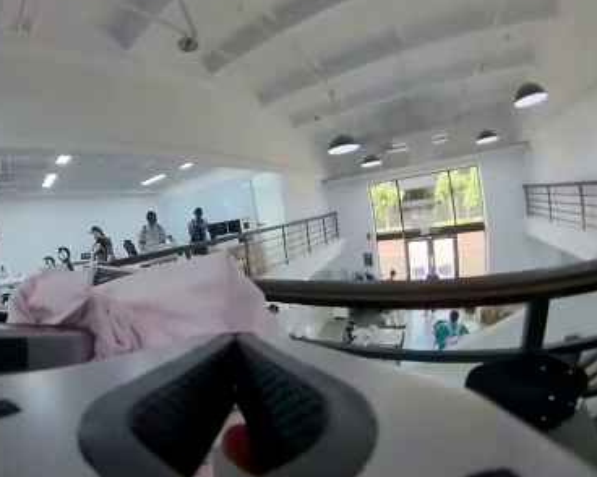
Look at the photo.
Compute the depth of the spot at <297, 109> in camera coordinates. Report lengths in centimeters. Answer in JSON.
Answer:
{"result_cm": 502.0}
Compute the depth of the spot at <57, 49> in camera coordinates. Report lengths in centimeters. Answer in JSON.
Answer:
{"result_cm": 127.1}
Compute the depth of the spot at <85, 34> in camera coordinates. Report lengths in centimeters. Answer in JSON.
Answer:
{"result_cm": 142.5}
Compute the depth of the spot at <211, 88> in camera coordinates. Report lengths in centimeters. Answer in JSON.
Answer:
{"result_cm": 330.4}
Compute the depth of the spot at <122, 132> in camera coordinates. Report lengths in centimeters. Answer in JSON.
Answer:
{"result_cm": 207.6}
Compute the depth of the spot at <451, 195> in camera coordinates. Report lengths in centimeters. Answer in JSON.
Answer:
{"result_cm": 652.1}
